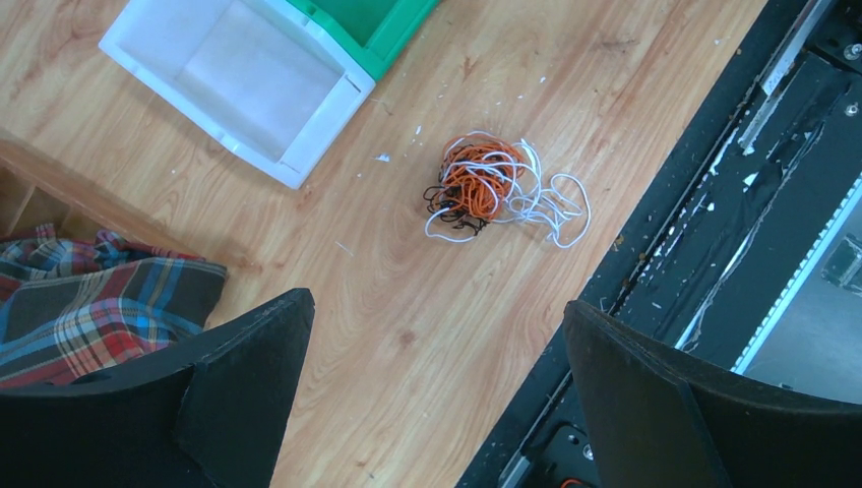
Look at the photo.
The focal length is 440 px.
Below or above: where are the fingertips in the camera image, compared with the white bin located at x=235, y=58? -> below
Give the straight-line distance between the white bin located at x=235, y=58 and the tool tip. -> 389 millimeters
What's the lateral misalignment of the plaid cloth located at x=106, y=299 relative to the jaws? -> left: 231 millimeters
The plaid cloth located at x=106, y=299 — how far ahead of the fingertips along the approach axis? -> 80 millimeters
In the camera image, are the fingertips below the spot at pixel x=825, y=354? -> no
